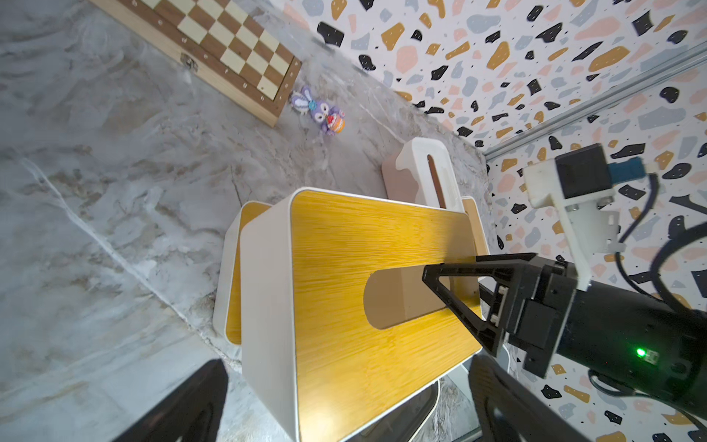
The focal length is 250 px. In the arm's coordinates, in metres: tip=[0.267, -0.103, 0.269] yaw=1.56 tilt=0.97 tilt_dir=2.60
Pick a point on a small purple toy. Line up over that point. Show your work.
Small purple toy: at (319, 113)
Spot straight below the gripper: (305, 359)
Error right in the image ~ 0.097 m
Error up in the image ~ 0.326 m
Image right, in the arm's axes = (cos(yaw), sin(yaw)) = (cos(1.56), sin(1.56)) = (0.011, 1.000)
Image up, in the arm's axes = (-sin(yaw), cos(yaw)) = (-1.000, 0.011)
Move = error right * image right + error up * image up = 0.097 * (0.011, 1.000) + 0.326 * (-1.000, 0.011) = (-0.325, 0.101) m
Target = tip + move = (0.267, -0.103) + (-0.325, 0.101) = (-0.058, -0.002) m
Length of the move = sqrt((-0.325)**2 + 0.101**2) = 0.340 m
Lined up before moving (within 0.02 m)? 0.340 >= 0.02, so no
